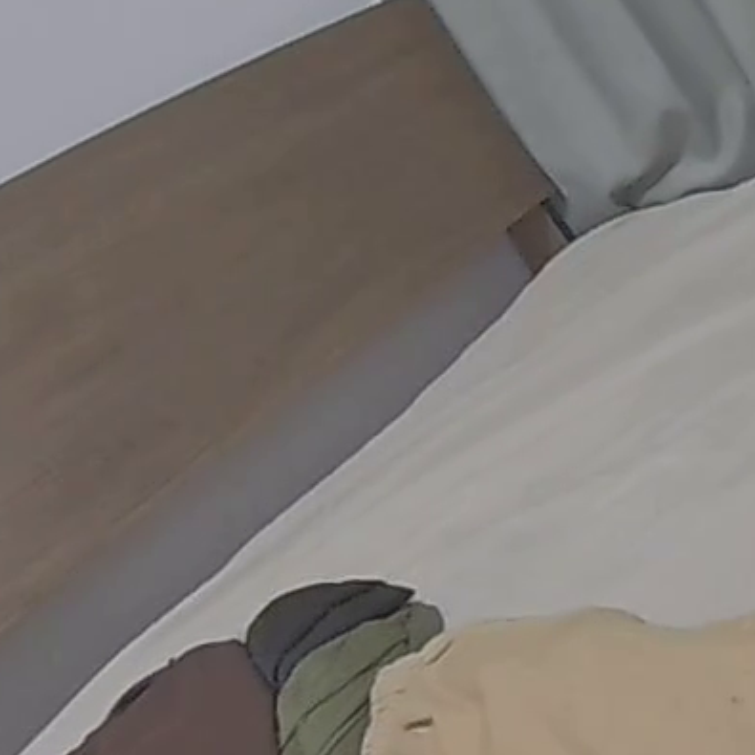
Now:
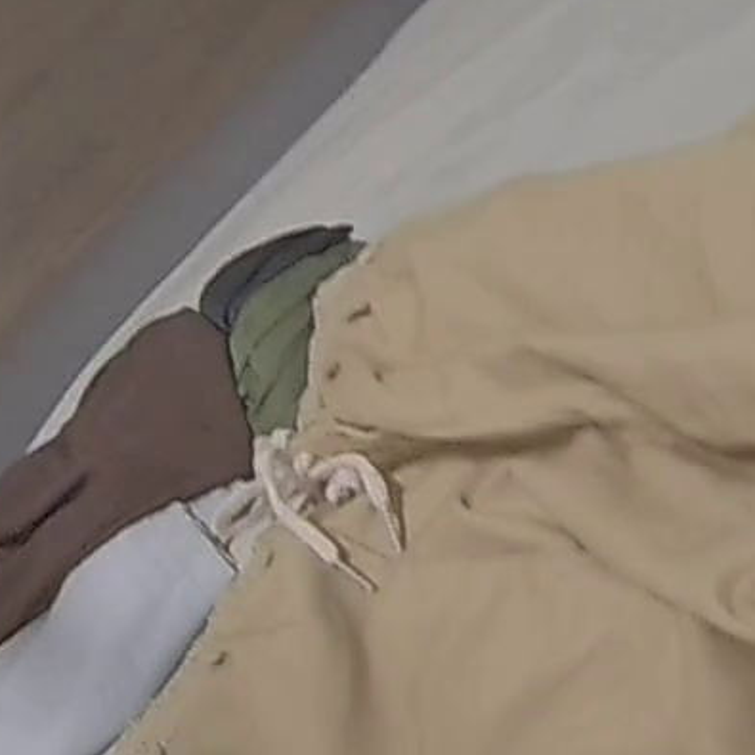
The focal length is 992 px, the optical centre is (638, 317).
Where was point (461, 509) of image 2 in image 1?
out of view
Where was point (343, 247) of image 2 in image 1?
[405, 619]
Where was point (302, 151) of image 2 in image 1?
[364, 465]
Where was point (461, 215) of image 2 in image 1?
[537, 644]
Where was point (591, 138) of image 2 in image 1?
[671, 551]
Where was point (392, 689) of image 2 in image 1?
out of view
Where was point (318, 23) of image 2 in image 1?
[393, 324]
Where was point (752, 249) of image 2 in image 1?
out of view
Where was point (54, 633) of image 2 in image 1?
out of view
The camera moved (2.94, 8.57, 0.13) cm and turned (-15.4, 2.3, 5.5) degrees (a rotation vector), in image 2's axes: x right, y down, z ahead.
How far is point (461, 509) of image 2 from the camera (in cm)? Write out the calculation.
Same point in image 1: out of view, so can't triangulate
Depth by eye ≈ 36.5 cm
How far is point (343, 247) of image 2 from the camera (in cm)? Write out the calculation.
Same point in image 1: (405, 619)
Lens distortion: too large to triangulate
Depth by eye ≈ 66.0 cm
